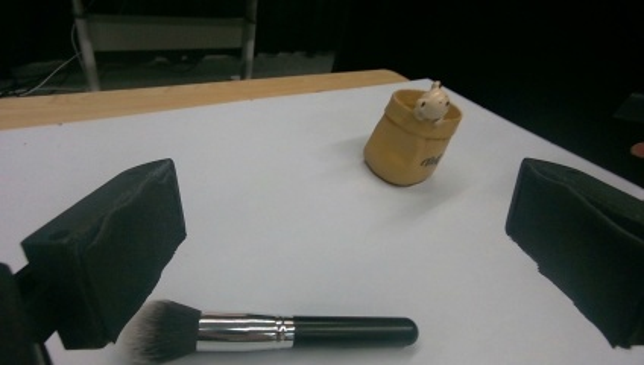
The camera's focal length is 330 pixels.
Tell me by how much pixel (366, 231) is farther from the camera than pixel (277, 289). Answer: 0.063 metres
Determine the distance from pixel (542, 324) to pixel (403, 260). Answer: 0.110 metres
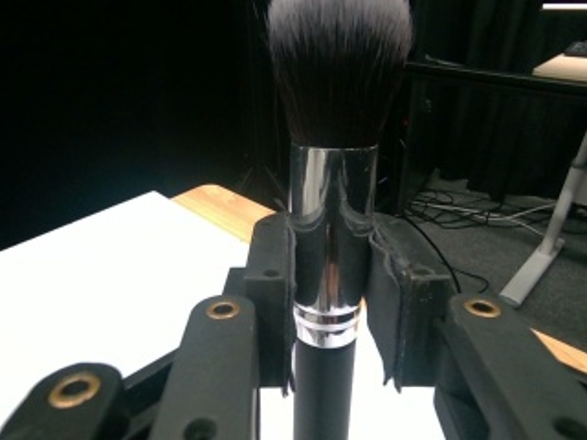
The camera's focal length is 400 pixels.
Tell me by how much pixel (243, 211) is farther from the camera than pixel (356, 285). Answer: 0.485 metres
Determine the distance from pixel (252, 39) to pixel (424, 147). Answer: 0.849 metres
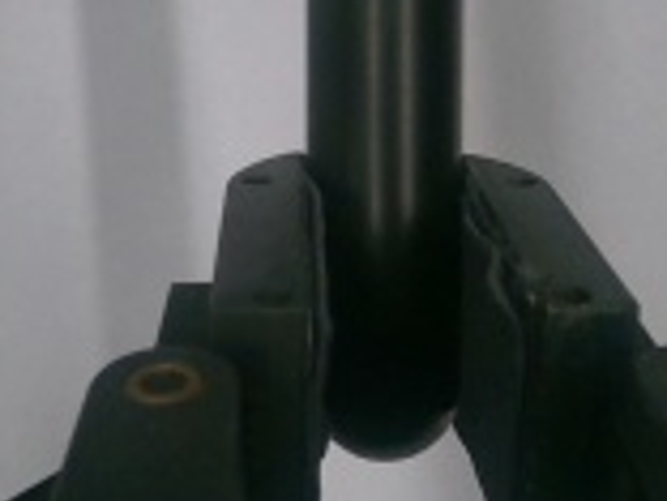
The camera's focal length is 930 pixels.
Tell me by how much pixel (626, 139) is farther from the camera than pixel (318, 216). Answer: 0.097 metres
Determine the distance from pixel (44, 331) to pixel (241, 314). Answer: 0.122 metres
